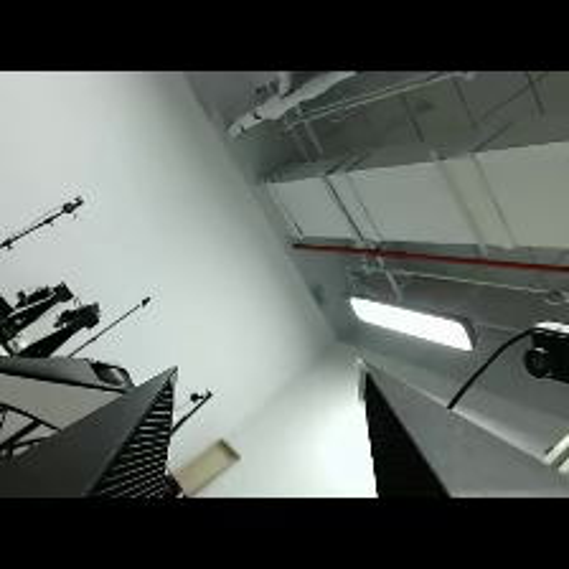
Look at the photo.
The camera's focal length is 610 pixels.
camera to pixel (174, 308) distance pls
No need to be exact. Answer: Roughly 476 cm from the viewpoint.
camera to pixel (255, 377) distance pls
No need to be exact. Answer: Roughly 524 cm from the viewpoint.
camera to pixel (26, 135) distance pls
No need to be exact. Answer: Roughly 404 cm from the viewpoint.
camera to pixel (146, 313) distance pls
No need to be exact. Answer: Roughly 465 cm from the viewpoint.
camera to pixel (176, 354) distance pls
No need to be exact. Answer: Roughly 482 cm from the viewpoint.
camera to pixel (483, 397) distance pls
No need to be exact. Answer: Roughly 385 cm from the viewpoint.
